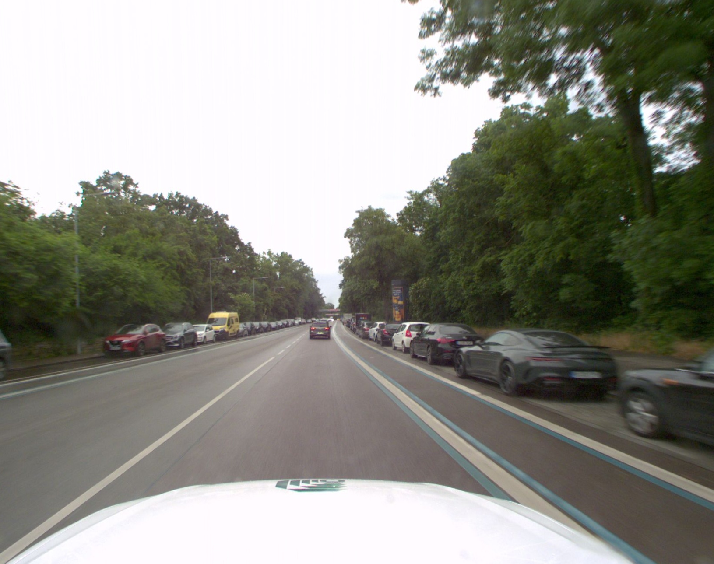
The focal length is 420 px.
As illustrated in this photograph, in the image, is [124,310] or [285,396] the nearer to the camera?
[285,396]

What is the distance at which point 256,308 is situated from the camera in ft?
217

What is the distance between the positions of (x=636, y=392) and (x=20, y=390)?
1265 cm

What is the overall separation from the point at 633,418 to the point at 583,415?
1.11m

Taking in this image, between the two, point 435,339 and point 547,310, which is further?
point 547,310

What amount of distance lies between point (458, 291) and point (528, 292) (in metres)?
8.49

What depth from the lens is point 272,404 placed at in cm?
744

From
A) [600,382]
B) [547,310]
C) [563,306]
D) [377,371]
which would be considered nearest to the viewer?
[600,382]

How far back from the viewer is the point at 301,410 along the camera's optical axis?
277 inches

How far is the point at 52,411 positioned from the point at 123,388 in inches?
98.9

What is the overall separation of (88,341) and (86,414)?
18.5 meters

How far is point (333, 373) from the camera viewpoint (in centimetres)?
1214

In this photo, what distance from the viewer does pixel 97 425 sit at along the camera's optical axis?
19.1 feet

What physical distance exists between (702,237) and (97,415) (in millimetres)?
15703

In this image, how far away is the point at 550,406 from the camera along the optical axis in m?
7.80

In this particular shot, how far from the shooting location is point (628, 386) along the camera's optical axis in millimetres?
6343

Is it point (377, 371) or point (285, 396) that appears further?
point (377, 371)

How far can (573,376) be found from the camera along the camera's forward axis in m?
8.22

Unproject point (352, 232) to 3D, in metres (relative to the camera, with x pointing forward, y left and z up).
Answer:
(44.79, 0.75, 5.00)

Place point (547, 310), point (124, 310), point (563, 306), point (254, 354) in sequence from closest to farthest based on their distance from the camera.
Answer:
point (254, 354) < point (563, 306) < point (547, 310) < point (124, 310)

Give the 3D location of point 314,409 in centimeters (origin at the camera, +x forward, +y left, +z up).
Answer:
(714, 77, -218)

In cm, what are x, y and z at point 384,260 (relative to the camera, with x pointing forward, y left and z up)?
(4282, -236, 199)

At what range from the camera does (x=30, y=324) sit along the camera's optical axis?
19.2 metres
